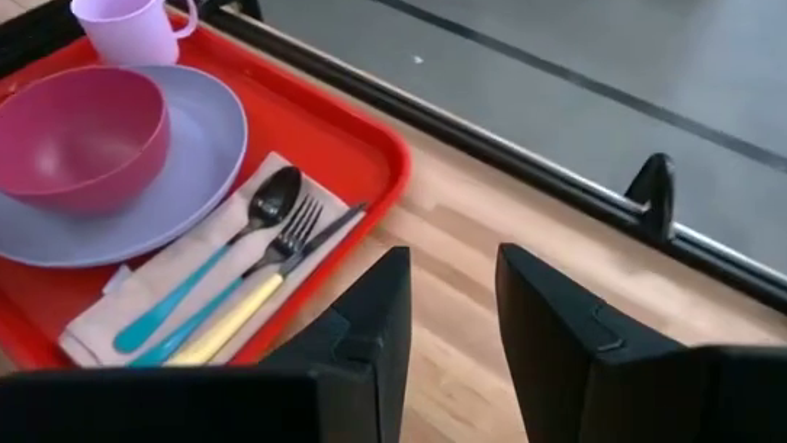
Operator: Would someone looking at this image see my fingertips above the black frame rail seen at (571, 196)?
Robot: no
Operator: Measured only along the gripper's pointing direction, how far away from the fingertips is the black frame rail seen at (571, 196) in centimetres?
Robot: 33.5
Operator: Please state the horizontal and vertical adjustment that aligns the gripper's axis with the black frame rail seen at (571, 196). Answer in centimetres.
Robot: right: 15.1, down: 12.0
